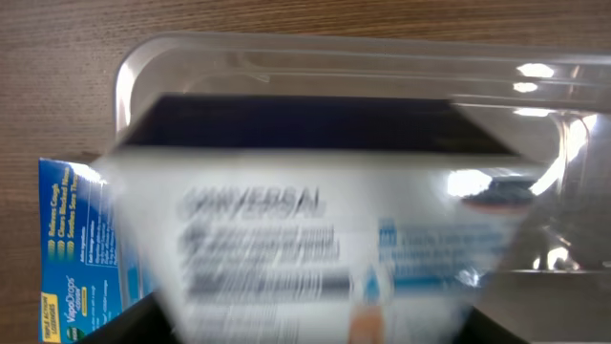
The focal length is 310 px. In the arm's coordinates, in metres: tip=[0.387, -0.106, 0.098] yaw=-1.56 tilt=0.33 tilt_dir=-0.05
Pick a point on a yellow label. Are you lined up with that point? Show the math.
Yellow label: pixel (50, 311)
Spot straight below the gripper: (302, 203)
Offset right in the picture ≈ -0.146 m
Offset up in the picture ≈ -0.056 m
Picture right, in the arm's axes = (cos(yaw), sin(yaw)) = (cos(-1.56), sin(-1.56)) = (0.011, -1.000)
Picture up, in the arm's axes = (-sin(yaw), cos(yaw)) = (1.000, 0.011)
Move = offset right · picture right + offset up · picture up = -0.146 · (0.011, -1.000) + (-0.056) · (1.000, 0.011) = (-0.058, 0.145) m
Goal = tip + move = (0.387, -0.106) + (-0.058, 0.145) = (0.329, 0.039) m
Distance to move = √((-0.058)² + 0.145²) = 0.156 m
Lined up (within 0.02 m)? 0.156 ≥ 0.02, so no
